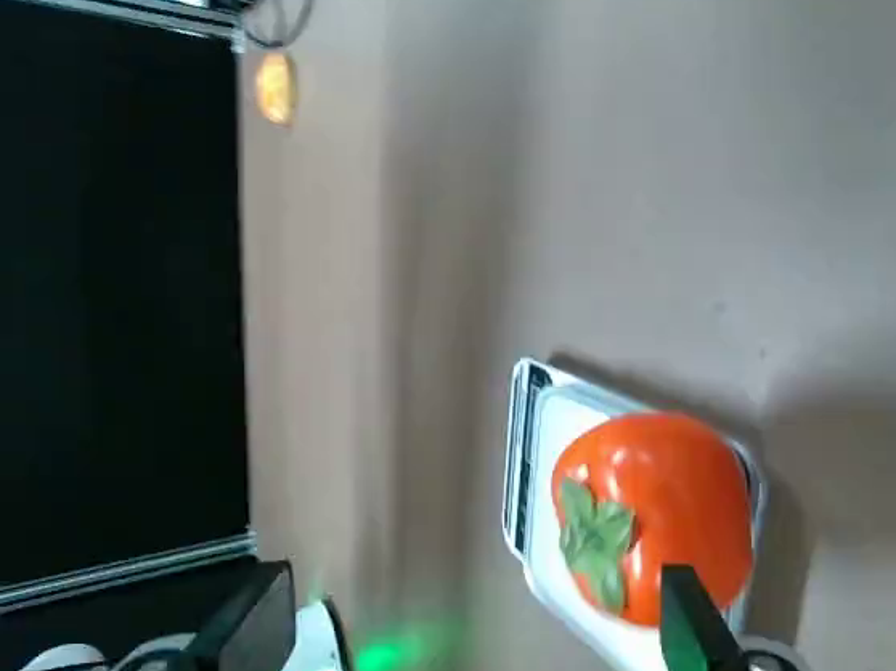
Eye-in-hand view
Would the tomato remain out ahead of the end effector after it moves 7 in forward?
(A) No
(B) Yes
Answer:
(A)
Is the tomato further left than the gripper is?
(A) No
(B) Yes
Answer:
(A)
